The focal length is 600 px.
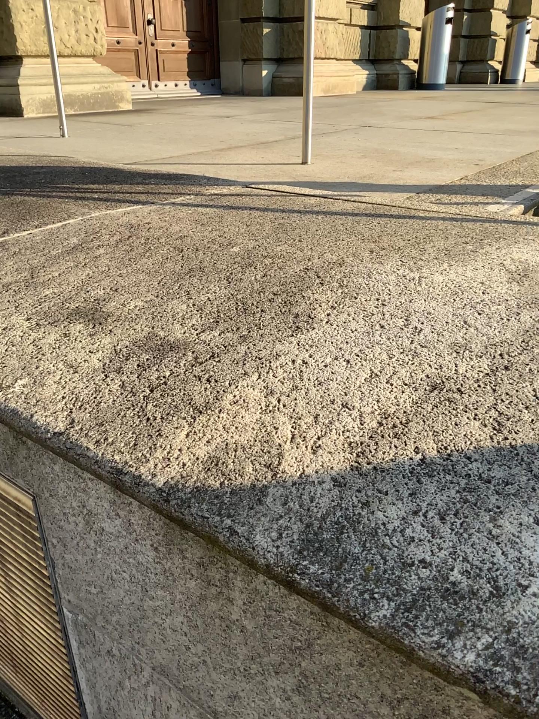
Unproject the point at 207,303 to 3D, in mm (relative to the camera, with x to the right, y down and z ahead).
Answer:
(-105, -84, 1034)

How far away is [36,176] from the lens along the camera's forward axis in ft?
7.24

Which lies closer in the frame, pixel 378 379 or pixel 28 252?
pixel 378 379

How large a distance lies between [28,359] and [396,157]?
2448 millimetres

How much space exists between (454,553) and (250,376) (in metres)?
0.37

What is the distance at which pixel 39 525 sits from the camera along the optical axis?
3.80 feet

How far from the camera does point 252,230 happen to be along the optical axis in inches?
57.6

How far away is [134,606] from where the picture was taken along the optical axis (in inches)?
39.5

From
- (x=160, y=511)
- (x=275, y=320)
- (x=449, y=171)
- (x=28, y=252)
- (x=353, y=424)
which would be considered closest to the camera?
(x=160, y=511)

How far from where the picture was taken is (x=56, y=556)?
1.14 m

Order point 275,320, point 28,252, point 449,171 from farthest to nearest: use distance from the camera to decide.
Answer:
point 449,171 > point 28,252 > point 275,320

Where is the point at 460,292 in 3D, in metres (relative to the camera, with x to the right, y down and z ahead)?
(0.34, -0.10, 1.05)

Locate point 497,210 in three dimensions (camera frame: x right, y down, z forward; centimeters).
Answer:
(65, -40, 171)

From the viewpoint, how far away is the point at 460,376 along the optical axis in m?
0.78

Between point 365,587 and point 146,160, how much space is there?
2.60 meters

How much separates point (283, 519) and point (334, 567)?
0.24 ft

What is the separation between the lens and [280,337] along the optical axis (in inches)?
35.6

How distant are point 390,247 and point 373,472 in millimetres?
806

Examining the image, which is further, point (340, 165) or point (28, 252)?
point (340, 165)

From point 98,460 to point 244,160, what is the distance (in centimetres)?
236

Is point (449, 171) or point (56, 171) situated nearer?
point (56, 171)

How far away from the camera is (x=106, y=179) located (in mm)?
2168

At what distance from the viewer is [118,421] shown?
717mm
